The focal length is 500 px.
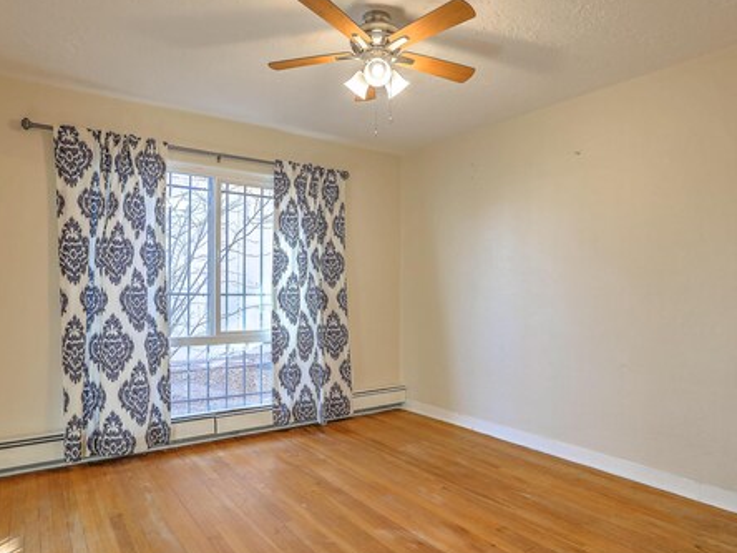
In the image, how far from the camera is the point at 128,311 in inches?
132

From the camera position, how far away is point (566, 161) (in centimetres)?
353

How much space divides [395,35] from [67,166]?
91.1 inches

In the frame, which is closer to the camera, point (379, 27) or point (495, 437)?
point (379, 27)

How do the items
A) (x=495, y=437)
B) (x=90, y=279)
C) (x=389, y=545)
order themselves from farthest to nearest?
(x=495, y=437) > (x=90, y=279) > (x=389, y=545)

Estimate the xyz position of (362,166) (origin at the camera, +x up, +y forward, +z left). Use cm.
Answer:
(103, 471, 6)

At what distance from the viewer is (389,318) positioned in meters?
4.84

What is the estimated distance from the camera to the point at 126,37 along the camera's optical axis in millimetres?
2654

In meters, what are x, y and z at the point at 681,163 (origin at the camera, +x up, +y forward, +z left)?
(0.66, 2.93, -1.83)

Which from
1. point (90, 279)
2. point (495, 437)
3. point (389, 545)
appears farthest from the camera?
point (495, 437)

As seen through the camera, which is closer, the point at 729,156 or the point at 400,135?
the point at 729,156

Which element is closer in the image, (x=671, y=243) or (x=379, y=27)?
(x=379, y=27)

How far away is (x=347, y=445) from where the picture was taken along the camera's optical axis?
369 centimetres

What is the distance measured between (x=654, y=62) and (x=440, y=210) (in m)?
1.99

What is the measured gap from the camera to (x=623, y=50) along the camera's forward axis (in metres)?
2.78

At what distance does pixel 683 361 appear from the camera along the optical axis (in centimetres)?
291

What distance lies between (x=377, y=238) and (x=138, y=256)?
219cm

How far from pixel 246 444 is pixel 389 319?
181 centimetres

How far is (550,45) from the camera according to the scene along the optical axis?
2.73 metres

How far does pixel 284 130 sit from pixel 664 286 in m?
3.04

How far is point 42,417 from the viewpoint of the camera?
315 centimetres

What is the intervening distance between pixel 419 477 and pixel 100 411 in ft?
7.01

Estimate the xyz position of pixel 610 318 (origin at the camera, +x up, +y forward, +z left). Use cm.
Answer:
(-28, 326, -158)
